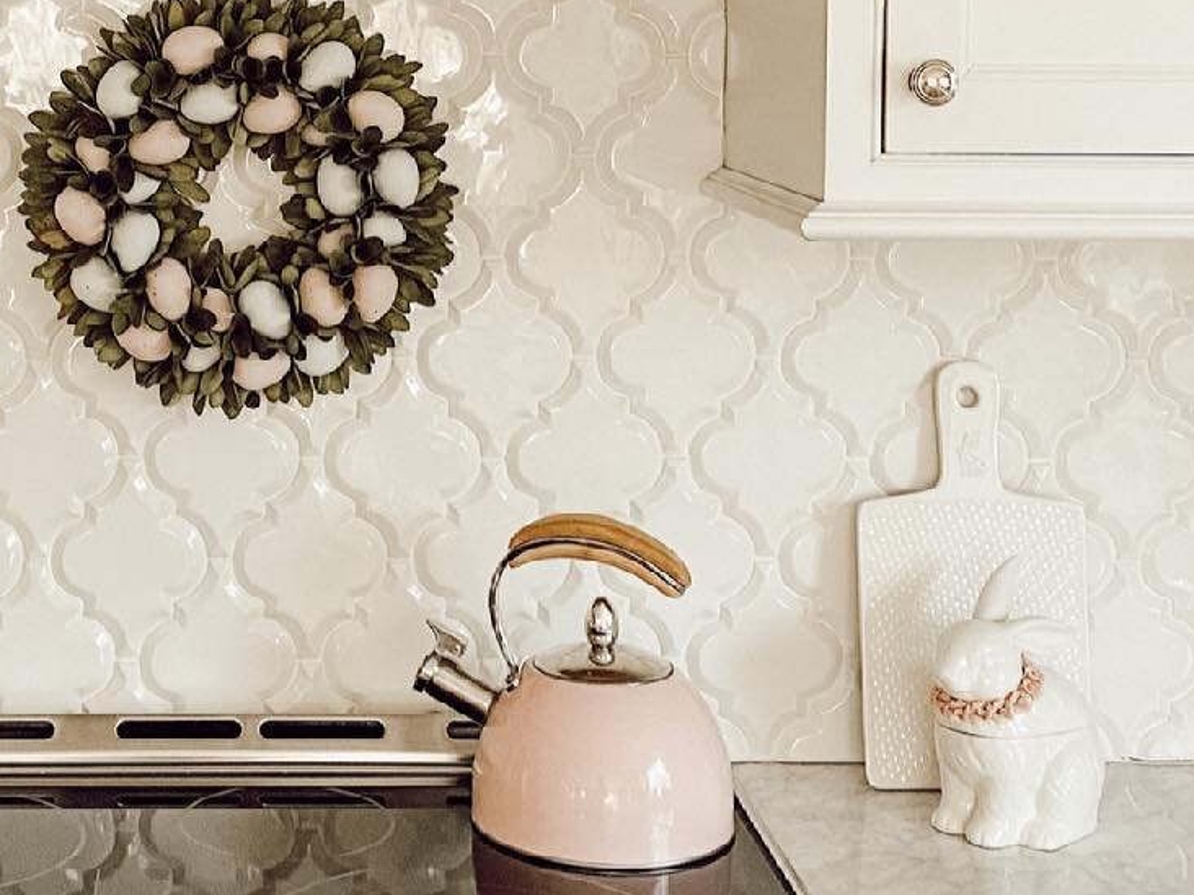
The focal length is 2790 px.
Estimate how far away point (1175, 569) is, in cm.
230.0
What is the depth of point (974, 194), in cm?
197.5
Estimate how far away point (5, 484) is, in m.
2.29
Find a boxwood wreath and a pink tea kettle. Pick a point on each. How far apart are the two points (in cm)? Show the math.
Boxwood wreath: at (170, 162), depth ≈ 221.8 cm
Pink tea kettle: at (592, 726), depth ≈ 202.6 cm
Difference in the image plane ≈ 51.4 cm
Depth difference = 221.8 − 202.6 = 19.2 cm
Straight-line distance = √(difference in the image plane² + depth difference²) = √(51.4² + 19.2²) = 54.9 cm
